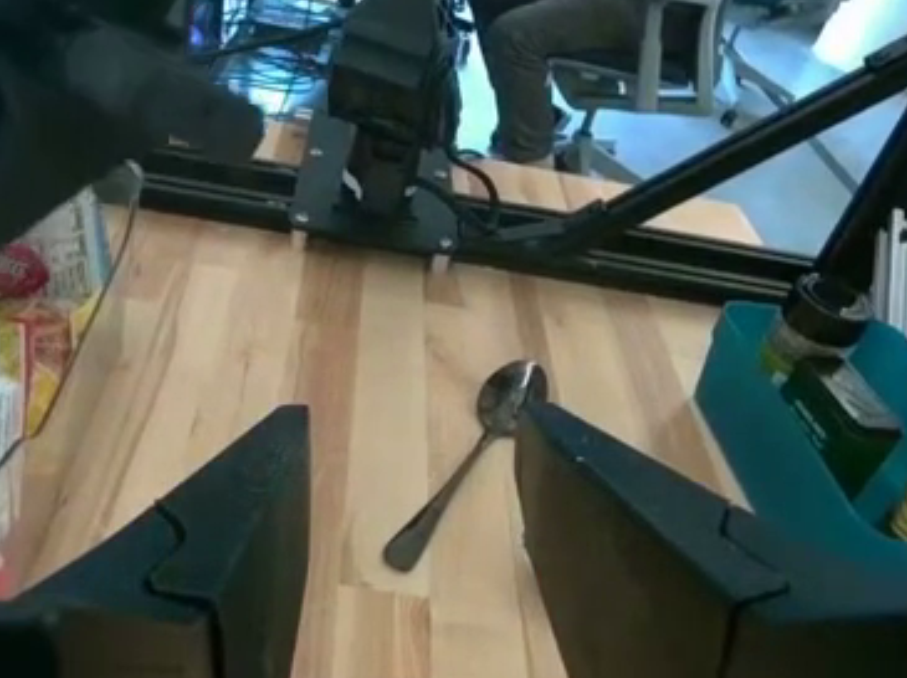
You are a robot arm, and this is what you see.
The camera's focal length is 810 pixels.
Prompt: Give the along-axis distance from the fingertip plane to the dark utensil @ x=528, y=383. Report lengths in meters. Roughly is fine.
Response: 0.35m

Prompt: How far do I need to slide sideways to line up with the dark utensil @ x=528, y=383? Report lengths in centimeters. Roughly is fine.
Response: right: 9cm

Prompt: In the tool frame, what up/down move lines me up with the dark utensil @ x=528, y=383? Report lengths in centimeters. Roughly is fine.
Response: down: 16cm

